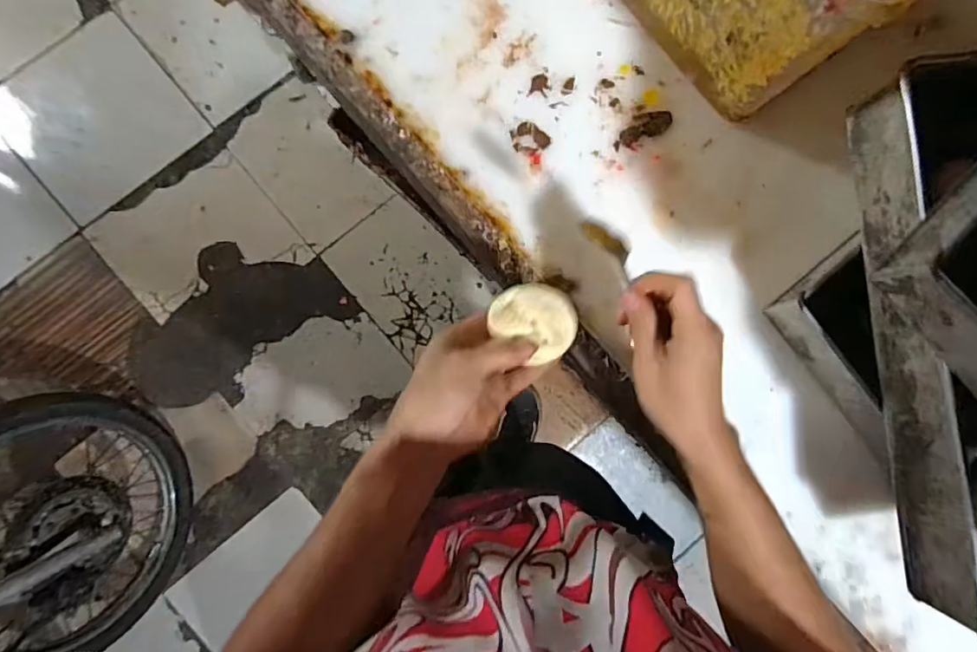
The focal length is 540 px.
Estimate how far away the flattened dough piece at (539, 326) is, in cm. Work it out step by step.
Edge pixels: (486, 325), (578, 325)
Physical span ≈ 7.1 cm
Span in the image = 578 - 486 = 92 px
Depth = focal length * physical span / span in the image = 540 * 7.1 / 92 = 41.7 cm
